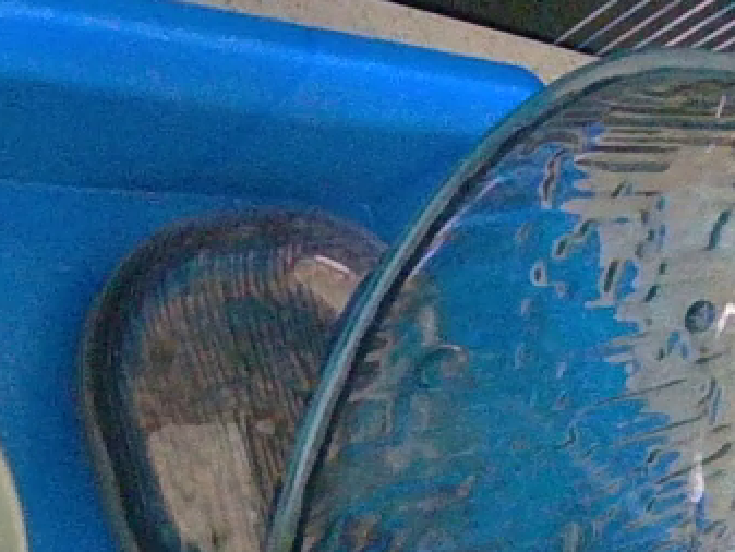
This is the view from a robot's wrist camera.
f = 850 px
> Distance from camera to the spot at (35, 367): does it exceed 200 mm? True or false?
True.
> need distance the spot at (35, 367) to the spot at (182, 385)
47 mm.
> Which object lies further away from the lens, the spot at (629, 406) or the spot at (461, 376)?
The spot at (629, 406).
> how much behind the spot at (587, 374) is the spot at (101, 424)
97 mm.
